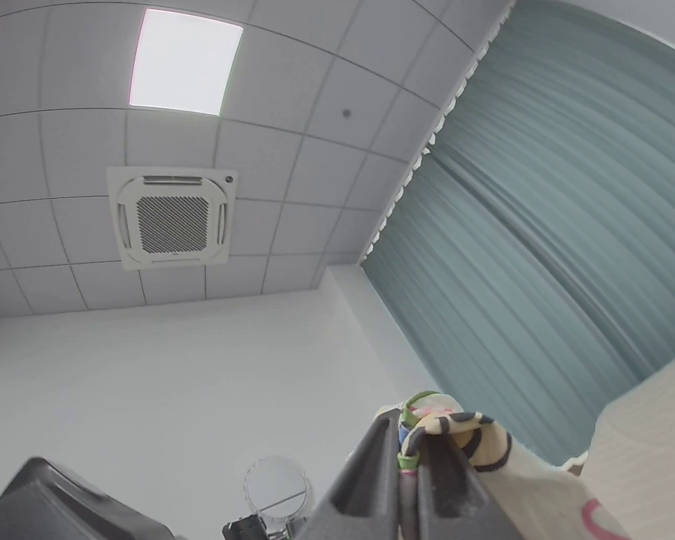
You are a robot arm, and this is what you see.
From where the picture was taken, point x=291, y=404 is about 7 feet away.
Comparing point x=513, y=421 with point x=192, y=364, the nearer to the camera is point x=513, y=421.
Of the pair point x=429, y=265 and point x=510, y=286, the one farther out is point x=429, y=265.
